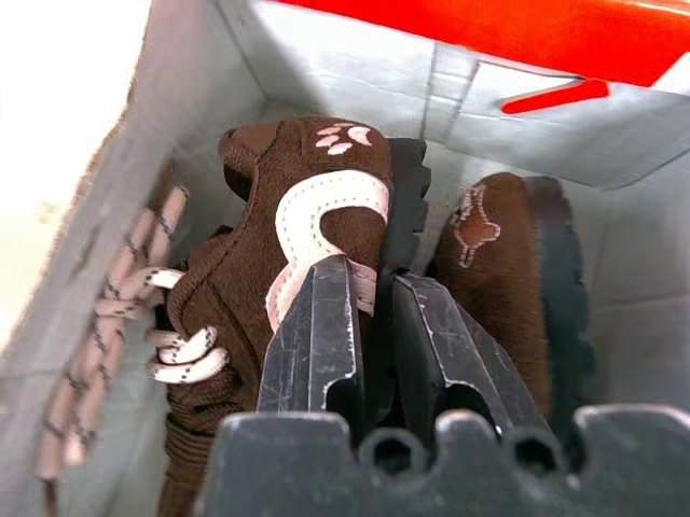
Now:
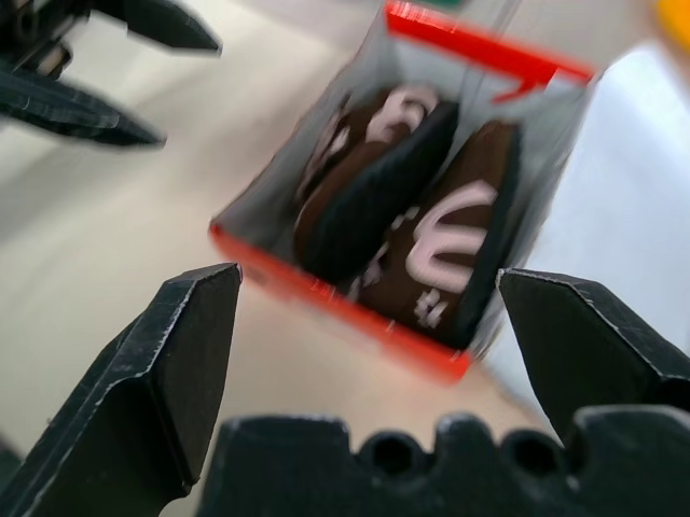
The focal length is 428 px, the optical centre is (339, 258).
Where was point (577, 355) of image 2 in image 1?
on the gripper
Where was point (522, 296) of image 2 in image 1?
on the gripper
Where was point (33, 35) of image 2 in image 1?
out of view
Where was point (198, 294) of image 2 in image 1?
on the gripper
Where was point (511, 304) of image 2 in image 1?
on the gripper
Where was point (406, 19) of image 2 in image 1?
out of view
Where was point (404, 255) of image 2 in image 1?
out of view
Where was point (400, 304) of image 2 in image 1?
out of view
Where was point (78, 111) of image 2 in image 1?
out of view
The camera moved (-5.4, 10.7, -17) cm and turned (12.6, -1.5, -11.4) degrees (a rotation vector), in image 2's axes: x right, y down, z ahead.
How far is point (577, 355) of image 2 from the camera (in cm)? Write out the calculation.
Match in image 1: it moves with the camera, so can't triangulate
Depth by eye ≈ 7.3 cm
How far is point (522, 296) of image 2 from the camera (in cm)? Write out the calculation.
Match in image 1: it moves with the camera, so can't triangulate
Depth by eye ≈ 9.2 cm
